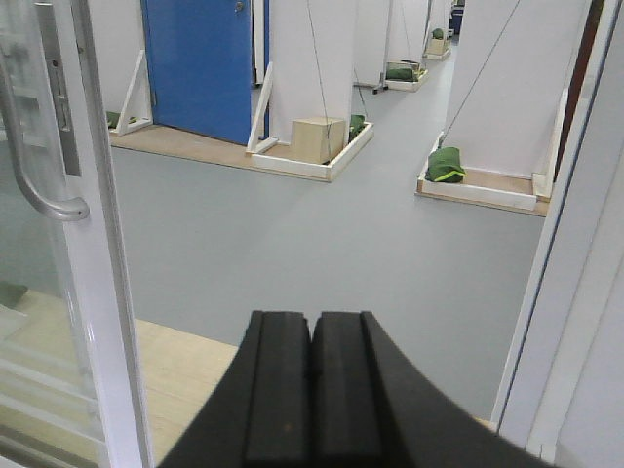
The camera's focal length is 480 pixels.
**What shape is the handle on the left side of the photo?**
Long with a curved end

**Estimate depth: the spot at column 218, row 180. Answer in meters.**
2.87 metres

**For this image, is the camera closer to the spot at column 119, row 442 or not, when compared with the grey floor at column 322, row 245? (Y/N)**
Y

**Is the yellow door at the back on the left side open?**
The door at the back on the left is blue, not yellow.

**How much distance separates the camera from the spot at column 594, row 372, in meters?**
0.52 metres

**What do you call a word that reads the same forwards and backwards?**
A palindrome

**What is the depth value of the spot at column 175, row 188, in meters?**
2.75 metres

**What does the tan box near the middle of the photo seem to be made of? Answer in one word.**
Cardboard

